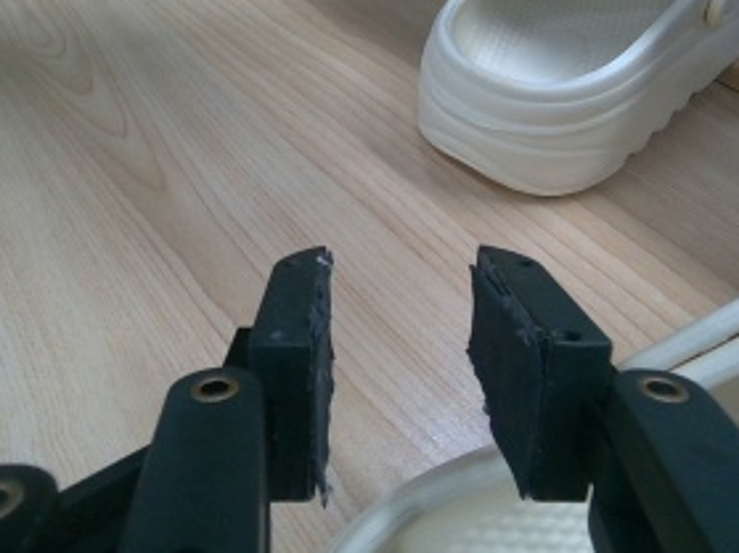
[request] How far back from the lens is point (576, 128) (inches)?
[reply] Its depth is about 7.7 inches.
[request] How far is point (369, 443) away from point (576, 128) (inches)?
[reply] The distance is about 4.9 inches.
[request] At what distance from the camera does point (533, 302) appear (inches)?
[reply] Roughly 3.3 inches from the viewpoint.
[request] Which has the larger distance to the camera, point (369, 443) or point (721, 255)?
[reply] Point (721, 255) is the farther one.
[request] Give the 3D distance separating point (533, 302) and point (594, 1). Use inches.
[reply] Close to 8.2 inches.
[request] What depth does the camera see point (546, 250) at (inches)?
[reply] Roughly 8.2 inches from the viewpoint.
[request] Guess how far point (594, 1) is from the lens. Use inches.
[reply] Roughly 9.4 inches.
